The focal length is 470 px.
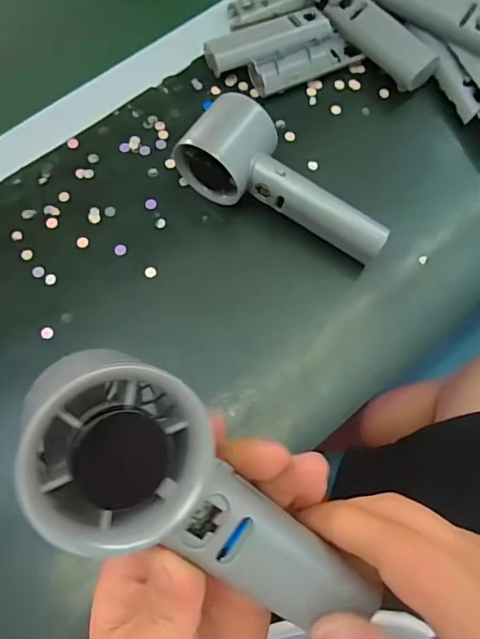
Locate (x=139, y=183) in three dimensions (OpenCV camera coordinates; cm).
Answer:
(-7.8, -10.5, 36.7)

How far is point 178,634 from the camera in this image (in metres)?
0.167

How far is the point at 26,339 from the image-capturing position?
0.325 m

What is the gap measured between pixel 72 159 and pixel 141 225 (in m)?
0.083

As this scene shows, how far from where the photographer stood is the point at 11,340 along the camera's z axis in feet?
1.063

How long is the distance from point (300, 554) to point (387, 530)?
0.035m

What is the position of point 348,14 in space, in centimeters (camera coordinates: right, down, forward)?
(9.0, -25.3, 39.2)

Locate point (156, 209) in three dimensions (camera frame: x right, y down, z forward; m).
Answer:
(-0.064, -0.084, 0.361)

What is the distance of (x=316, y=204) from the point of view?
0.322 meters

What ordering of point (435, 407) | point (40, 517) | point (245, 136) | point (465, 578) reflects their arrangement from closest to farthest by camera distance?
point (40, 517) → point (465, 578) → point (245, 136) → point (435, 407)

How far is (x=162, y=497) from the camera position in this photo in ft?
0.498

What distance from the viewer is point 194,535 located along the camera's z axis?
0.162 metres

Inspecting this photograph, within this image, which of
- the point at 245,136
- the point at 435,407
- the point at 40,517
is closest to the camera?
the point at 40,517

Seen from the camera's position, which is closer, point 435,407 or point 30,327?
point 30,327

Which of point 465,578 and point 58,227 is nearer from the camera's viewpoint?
point 465,578

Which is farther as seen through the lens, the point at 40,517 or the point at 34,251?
the point at 34,251

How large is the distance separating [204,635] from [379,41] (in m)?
0.427

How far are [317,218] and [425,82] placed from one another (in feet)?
0.583

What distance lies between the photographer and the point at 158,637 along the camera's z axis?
6.52 inches

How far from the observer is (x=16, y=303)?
0.334m

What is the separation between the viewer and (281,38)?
0.389 metres

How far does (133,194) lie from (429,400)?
528 mm
